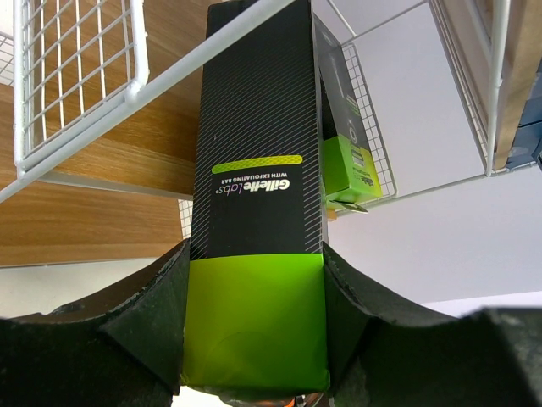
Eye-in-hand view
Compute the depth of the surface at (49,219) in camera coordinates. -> 34.9 cm
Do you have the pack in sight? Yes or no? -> yes
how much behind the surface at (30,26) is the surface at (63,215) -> 22.1 cm
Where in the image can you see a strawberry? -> no strawberry in this image
